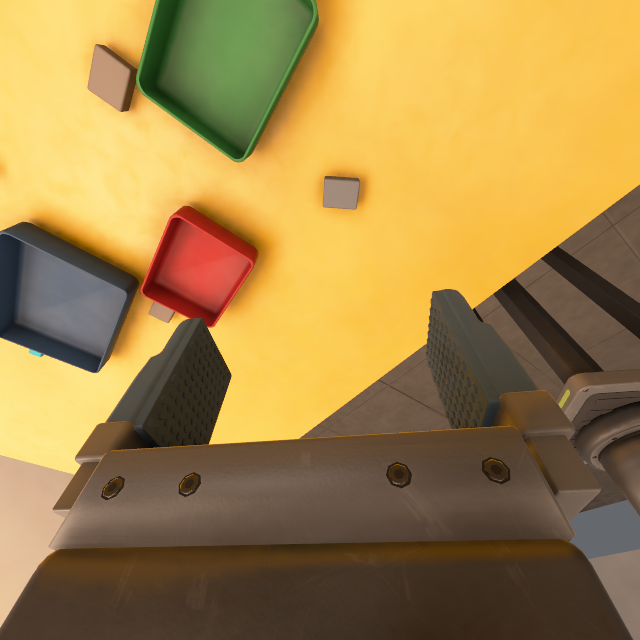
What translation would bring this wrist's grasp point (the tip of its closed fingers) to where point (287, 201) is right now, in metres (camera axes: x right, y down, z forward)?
(-0.037, -0.144, 0.203)

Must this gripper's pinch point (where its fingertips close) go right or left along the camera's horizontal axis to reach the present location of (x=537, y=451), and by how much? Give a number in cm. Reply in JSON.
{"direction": "right", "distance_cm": 4.7}

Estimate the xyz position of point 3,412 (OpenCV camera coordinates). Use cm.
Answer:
(-67.0, 19.6, 61.9)

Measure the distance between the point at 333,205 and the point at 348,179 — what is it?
3.0 centimetres

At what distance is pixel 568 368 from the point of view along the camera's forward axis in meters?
0.36

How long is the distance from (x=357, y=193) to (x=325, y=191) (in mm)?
34

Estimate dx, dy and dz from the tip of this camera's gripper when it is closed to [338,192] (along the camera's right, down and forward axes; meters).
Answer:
(0.020, -0.144, 0.182)

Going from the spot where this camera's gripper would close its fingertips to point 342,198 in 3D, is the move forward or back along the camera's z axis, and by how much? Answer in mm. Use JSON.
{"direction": "forward", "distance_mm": 185}

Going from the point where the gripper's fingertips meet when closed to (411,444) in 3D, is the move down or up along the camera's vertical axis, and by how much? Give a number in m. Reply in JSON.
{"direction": "down", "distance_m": 0.018}

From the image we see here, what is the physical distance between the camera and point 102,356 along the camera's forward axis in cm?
44.6

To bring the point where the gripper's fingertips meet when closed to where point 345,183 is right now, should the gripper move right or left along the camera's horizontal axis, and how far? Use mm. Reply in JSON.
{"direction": "right", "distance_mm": 27}

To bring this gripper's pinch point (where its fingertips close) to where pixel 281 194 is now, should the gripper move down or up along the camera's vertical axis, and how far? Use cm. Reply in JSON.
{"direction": "up", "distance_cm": 15.0}

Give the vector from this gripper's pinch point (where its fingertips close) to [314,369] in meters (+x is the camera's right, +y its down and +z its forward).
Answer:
(-0.009, 0.078, 0.379)

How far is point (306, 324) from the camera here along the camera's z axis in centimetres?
44.7

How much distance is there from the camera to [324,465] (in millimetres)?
60

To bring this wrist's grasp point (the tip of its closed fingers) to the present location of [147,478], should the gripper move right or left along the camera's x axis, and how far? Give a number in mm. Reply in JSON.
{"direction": "left", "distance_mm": 37}

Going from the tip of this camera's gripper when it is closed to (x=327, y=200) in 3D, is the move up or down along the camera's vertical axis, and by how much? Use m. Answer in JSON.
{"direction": "up", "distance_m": 0.138}

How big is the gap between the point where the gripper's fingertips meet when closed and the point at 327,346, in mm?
346

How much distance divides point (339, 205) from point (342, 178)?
2.7cm

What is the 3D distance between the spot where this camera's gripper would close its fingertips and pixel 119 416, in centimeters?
7.7
